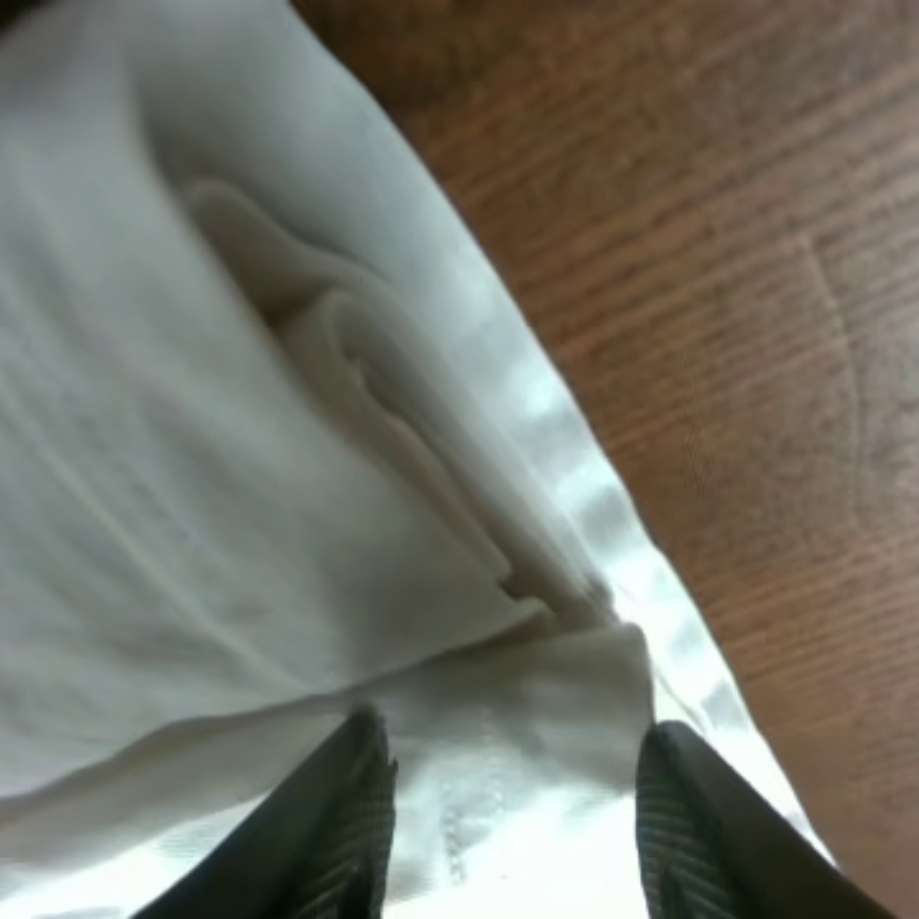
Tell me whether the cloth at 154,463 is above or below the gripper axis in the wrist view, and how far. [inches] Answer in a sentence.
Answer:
In gripper coordinates, the vertical delta from the gripper's pointing axis to the cloth at 154,463 is 1.6 inches up.
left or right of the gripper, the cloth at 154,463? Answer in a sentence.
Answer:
The cloth at 154,463 is positioned to the gripper's left.
